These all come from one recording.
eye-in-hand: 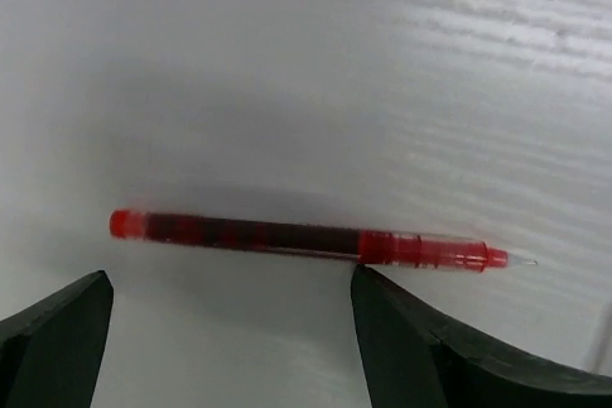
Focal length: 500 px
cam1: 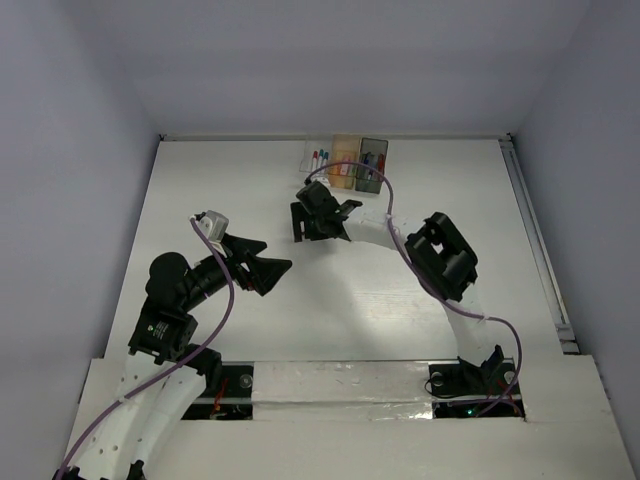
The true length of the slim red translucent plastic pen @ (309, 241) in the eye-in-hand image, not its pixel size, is 0.130 m.
